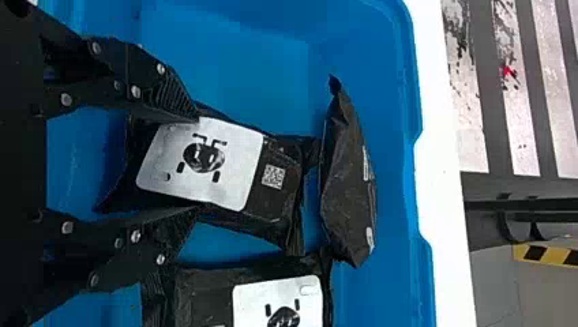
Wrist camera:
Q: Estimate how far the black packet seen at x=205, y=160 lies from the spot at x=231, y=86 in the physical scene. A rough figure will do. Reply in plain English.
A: roughly 9 centimetres
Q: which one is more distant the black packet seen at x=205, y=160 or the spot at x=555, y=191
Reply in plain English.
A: My answer is the spot at x=555, y=191.
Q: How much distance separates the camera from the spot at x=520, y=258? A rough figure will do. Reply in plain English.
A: Looks like 182 centimetres.
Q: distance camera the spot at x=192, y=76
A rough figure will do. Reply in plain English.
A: It's about 22 centimetres away.
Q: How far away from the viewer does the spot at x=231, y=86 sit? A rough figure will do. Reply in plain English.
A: The spot at x=231, y=86 sits about 24 centimetres away.
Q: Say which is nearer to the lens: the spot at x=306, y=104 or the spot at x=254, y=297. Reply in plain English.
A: The nearer one is the spot at x=254, y=297.
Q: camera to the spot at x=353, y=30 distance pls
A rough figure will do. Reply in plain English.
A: I'd say 26 centimetres.
